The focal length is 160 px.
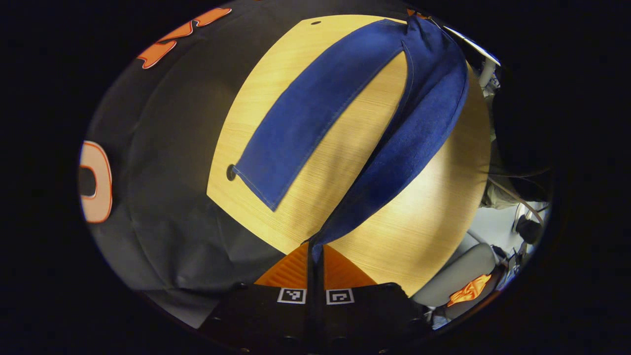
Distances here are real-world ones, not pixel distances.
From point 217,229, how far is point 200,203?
165 millimetres

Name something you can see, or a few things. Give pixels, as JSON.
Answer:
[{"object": "tabletop", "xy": [424, 222]}]

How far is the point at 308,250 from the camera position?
11.7cm

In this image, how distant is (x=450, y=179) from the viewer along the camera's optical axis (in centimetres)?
17.1

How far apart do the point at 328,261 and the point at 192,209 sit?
0.653 metres

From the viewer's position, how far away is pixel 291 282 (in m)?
0.073

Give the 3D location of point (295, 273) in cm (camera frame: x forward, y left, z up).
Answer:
(8.3, 1.2, -6.7)

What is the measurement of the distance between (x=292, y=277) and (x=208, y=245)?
0.691 meters

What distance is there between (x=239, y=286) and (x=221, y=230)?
0.718m

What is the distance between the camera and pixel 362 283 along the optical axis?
7.0 cm

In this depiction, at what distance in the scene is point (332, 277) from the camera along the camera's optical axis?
0.079 meters

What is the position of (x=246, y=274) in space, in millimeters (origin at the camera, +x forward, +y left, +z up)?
(542, 308, -478)

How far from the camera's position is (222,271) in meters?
0.485

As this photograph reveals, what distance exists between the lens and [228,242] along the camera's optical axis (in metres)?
0.616

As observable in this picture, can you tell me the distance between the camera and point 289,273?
0.272 ft
